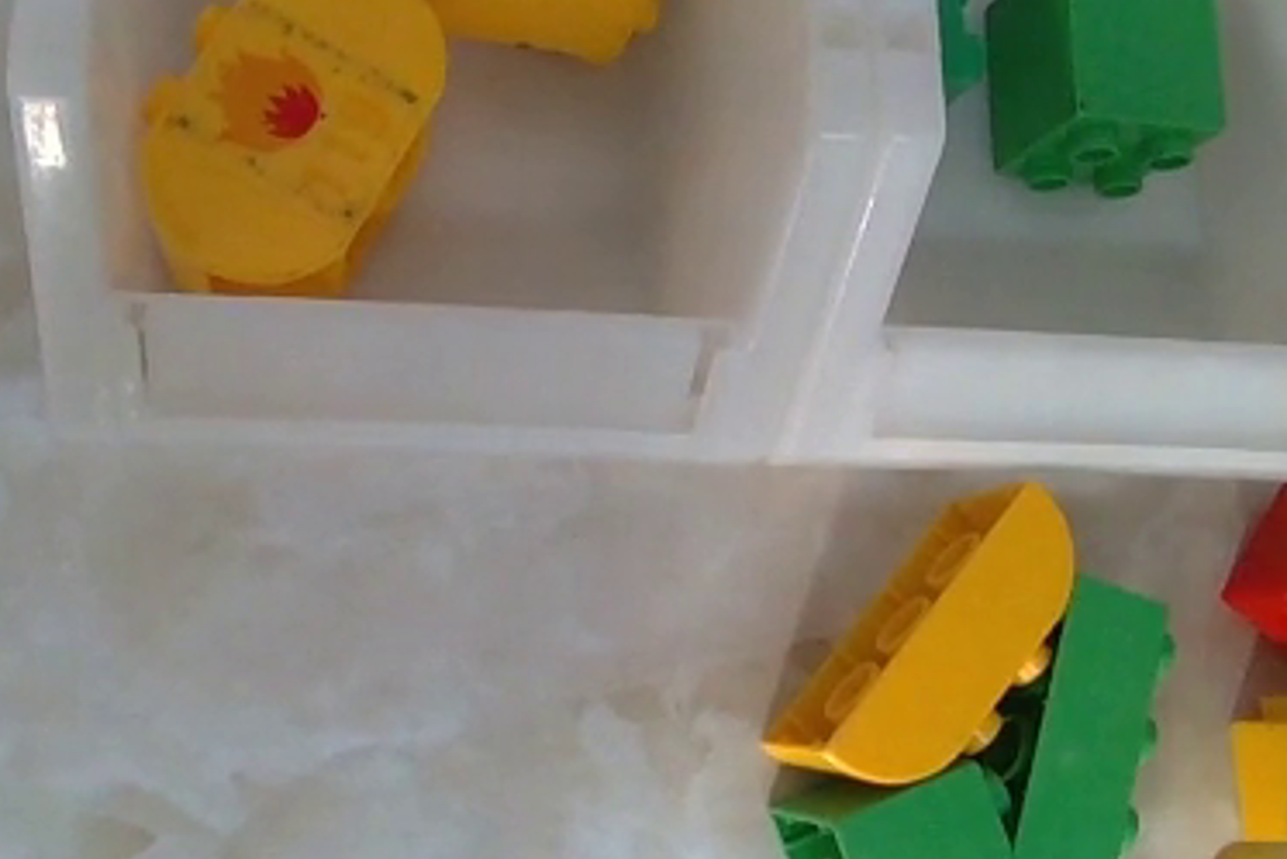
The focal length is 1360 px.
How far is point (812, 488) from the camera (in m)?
0.27
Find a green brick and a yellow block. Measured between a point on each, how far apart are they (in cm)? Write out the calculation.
Green brick: at (1105, 74), depth ~ 25.7 cm
Yellow block: at (909, 691), depth ~ 23.2 cm
Difference across the image ~ 12.1 cm
Depth difference = 25.7 - 23.2 = 2.5 cm
Total distance = sqrt(difference across the image**2 + depth difference**2) = sqrt(12.1**2 + 2.5**2) = 12.4 cm
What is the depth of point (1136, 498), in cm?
28.0
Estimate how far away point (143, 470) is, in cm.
24.9
